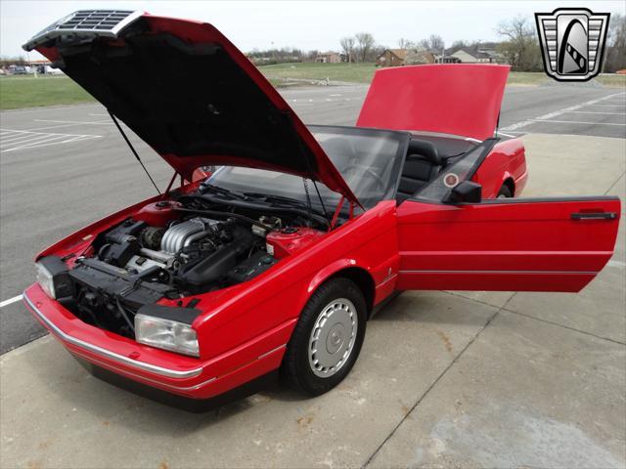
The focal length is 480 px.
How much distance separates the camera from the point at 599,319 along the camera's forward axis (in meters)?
3.53

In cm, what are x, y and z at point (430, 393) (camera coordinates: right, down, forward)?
(69, 93, 277)

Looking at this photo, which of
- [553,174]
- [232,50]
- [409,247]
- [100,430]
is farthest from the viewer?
[553,174]

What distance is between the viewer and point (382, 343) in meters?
3.26

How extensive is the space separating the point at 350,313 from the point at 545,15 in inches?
341

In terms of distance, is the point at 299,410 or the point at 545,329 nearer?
the point at 299,410

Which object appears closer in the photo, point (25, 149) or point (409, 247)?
point (409, 247)

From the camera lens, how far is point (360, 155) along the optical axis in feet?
11.1

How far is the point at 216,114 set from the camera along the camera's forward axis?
2.75m

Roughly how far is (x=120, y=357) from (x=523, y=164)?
4507 millimetres

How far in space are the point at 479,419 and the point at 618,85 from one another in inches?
1785

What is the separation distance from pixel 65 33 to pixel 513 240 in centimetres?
273

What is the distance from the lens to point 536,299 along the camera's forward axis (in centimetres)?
385

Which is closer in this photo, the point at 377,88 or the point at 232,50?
the point at 232,50

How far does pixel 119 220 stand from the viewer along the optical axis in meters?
3.43

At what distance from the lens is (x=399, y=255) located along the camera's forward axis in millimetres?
3164

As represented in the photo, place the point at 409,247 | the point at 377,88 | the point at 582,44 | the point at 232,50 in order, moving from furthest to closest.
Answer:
the point at 582,44 > the point at 377,88 > the point at 409,247 > the point at 232,50

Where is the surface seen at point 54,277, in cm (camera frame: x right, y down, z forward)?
(-146, 25, 269)

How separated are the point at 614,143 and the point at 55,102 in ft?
88.6

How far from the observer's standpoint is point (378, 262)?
296cm

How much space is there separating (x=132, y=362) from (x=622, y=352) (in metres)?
3.02

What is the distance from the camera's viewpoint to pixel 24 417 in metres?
2.66

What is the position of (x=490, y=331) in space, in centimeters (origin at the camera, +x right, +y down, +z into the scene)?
(127, 69, 340)
